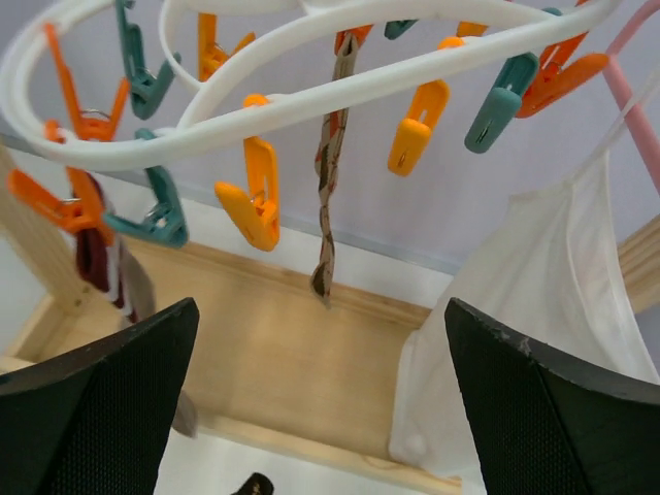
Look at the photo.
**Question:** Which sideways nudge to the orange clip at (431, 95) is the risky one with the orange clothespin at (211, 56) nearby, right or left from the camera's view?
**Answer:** left

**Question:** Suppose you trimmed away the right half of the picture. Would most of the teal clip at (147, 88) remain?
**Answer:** yes

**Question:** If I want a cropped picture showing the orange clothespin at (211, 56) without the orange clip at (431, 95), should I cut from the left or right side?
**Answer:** right

